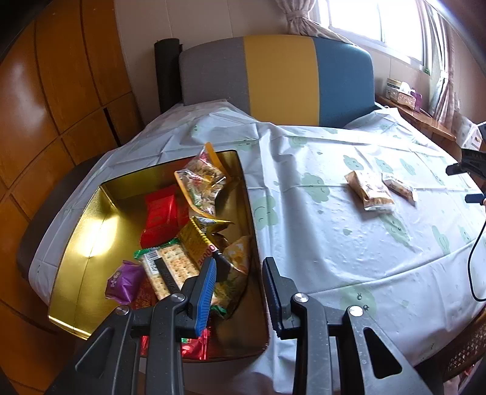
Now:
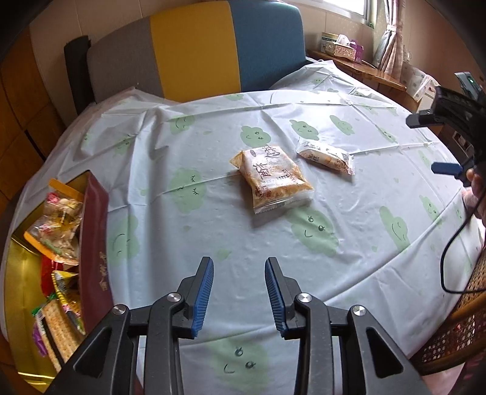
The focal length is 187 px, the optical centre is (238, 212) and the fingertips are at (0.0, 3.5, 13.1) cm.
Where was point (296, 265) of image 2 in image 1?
[388, 247]
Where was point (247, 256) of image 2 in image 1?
[361, 236]
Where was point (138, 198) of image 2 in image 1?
[272, 185]
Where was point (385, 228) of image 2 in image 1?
[435, 238]
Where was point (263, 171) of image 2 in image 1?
[368, 185]
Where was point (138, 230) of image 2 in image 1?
[276, 207]
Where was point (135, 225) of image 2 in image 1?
[273, 203]
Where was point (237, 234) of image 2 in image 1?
[353, 222]
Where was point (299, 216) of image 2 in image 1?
[387, 219]
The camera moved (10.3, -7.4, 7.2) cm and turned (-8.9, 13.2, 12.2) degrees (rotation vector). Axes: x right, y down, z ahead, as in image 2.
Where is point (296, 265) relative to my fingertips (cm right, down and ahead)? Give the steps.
Match in image 1: (388, 247)
Lens distortion: significant, but it mostly cancels in the depth
Without the rotation = (388, 247) rotated by (8.9, -13.2, -12.2) degrees = (328, 191)
Shift in y = 191 - 265 = -74 px
Pixels from centre = 191 - 212 = -21 px
Depth = (focal length * move down - pixels from centre * move ahead) / shift = (187 * (-7.4) - (-21) * 7.2) / (-74) = (-1383.8 - (-151.2)) / (-74) = -1232.6 / (-74) = 16.7 cm
Right of the camera ≈ 5.4 cm
Down from the camera ≈ 5.0 cm
Offset = (right, down, depth) - fingertips = (5.4, 5.0, 16.7) - (0.0, 3.5, 13.1) = (5.4, 1.5, 3.6) cm
Between the fingers? no
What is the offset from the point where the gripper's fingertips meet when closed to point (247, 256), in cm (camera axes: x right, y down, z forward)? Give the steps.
Match in image 1: (361, 236)
Lens distortion: significant, but it mostly cancels in the depth
Without the rotation = (361, 236) rotated by (8.9, -13.2, -12.2) degrees = (306, 187)
Shift in y = 187 - 256 = -69 px
Pixels from centre = 187 - 212 = -25 px
Depth = (focal length * move down - pixels from centre * move ahead) / shift = (187 * (-7.4) - (-25) * 7.2) / (-69) = (-1383.8 - (-180)) / (-69) = -1203.8 / (-69) = 17.4 cm
Right of the camera = (x - centre x) * depth / focal length = (247 - 238) * 17.4 / 187 = 0.8 cm
Down from the camera = (y - centre y) * depth / focal length = (256 - 212) * 17.4 / 187 = 4.1 cm
Offset = (right, down, depth) - fingertips = (0.8, 4.1, 17.4) - (0.0, 3.5, 13.1) = (0.8, 0.6, 4.3) cm
Between the fingers? no
